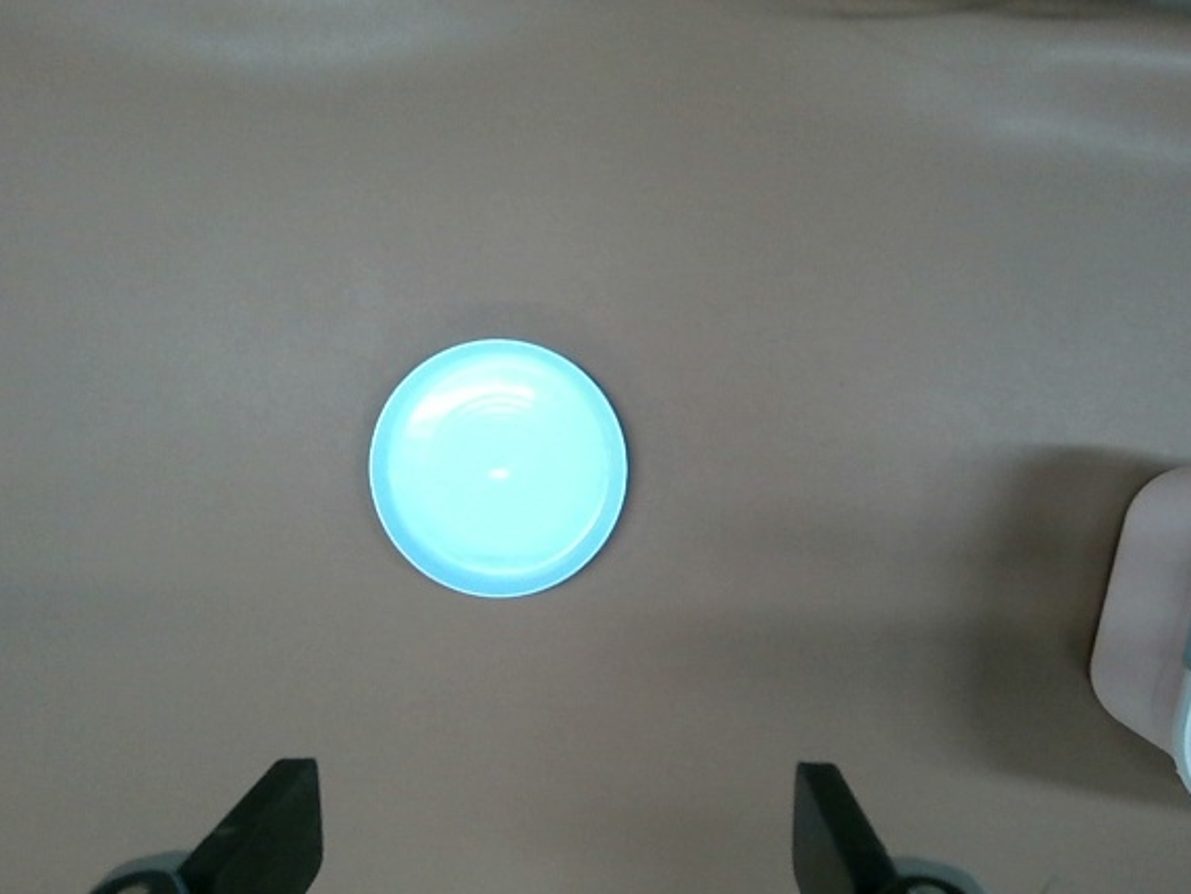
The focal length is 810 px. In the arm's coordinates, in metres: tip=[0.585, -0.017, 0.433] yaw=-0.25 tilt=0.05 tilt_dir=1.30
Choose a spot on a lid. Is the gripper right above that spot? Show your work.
Lid: pixel (497, 452)
Going straight down, the gripper lands at: (594, 565)
Error right in the image ≈ -0.068 m
Error up in the image ≈ 0.086 m
Image right, in the arm's axes = (cos(yaw), sin(yaw)) = (cos(-0.25), sin(-0.25)) = (0.969, -0.247)
Image up, in the arm's axes = (-sin(yaw), cos(yaw)) = (0.247, 0.969)
Move = error right · image right + error up · image up = -0.068 · (0.969, -0.247) + 0.086 · (0.247, 0.969) = (-0.045, 0.100) m
Target = tip + move = (0.585, -0.017) + (-0.045, 0.100) = (0.540, 0.083) m
Distance to move = √((-0.045)² + 0.100²) = 0.110 m
Lined up (within 0.02 m)? 0.110 ≥ 0.02, so no
